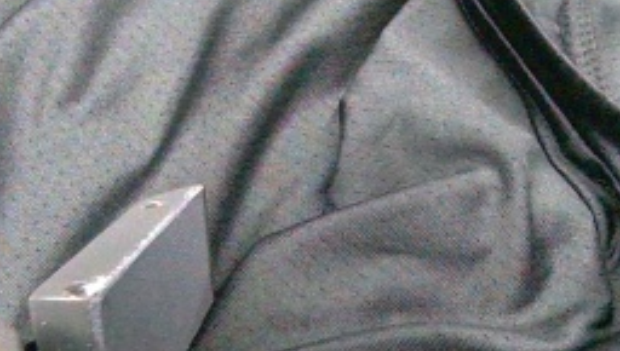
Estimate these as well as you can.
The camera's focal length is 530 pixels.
real distance point (x=131, y=15) to the black garment at (x=224, y=68): 1.1 in
the black garment at (x=224, y=68) depth estimate: 5.2 in
point (x=432, y=66) camera depth: 4.6 in
estimated depth of point (x=524, y=134): 4.2 in
range point (x=25, y=15) to point (x=422, y=141): 4.0 in
Euclidean point (x=354, y=211)–point (x=432, y=66): 1.7 in
